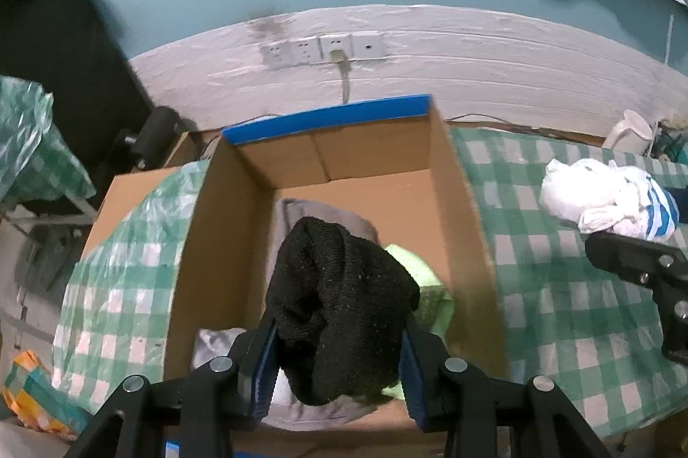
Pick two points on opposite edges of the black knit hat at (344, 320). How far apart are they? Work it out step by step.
Real size ≈ 4.8 cm
Endpoints: (265, 298), (401, 336)
Size in the image = √((401 − 265)² + (336 − 298)²) = 141 px
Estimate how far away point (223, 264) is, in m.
0.281
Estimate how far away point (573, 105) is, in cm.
67.6
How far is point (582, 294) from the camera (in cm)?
25.5
